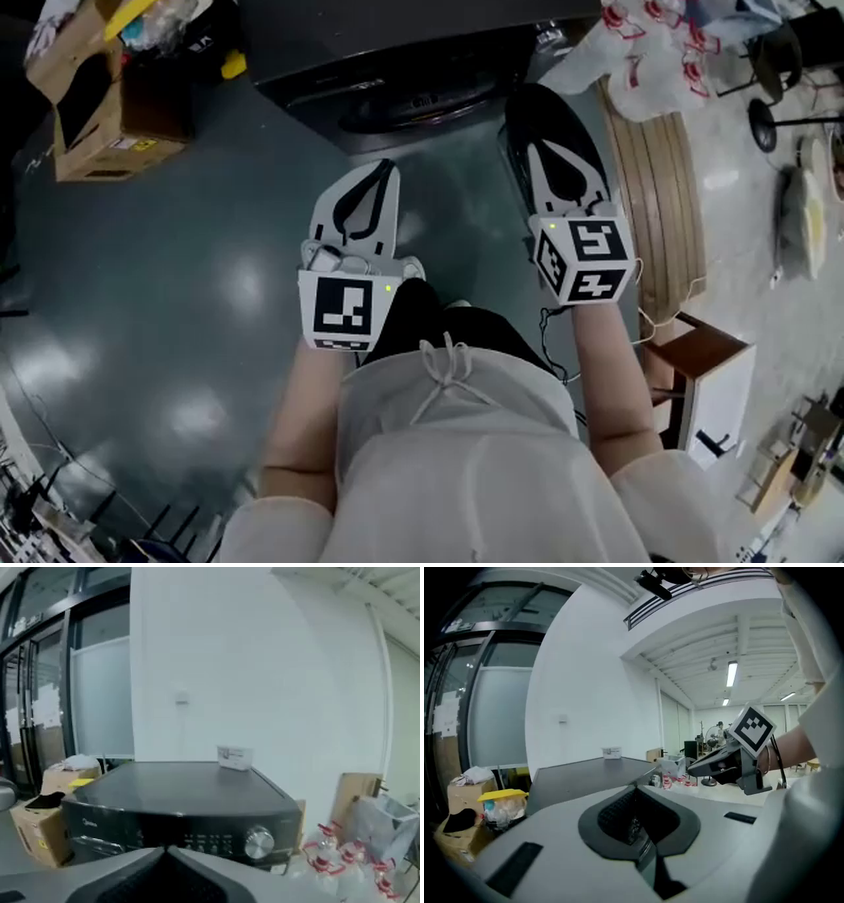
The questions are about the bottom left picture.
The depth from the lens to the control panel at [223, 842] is 28.0 cm.
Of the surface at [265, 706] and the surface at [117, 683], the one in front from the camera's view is the surface at [265, 706].
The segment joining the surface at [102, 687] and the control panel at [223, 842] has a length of 179.3 cm.
